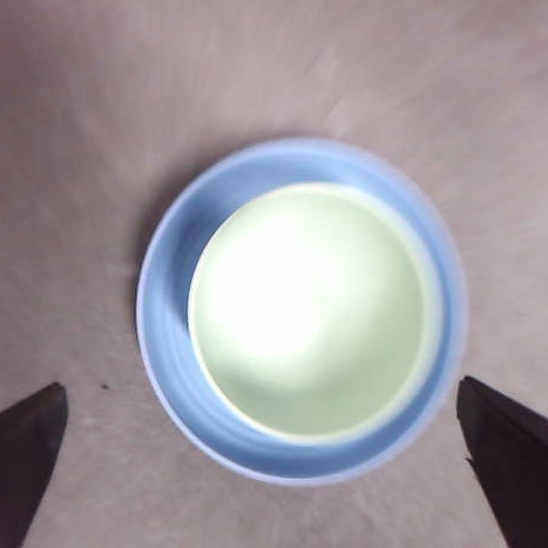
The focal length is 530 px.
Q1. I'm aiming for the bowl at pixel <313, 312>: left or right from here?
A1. right

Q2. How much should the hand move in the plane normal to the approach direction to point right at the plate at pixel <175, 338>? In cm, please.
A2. left: 5; down: 8

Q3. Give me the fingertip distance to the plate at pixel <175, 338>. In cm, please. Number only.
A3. 20

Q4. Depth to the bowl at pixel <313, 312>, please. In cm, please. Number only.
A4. 34

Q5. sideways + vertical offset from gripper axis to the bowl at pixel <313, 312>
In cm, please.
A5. right: 3; down: 8

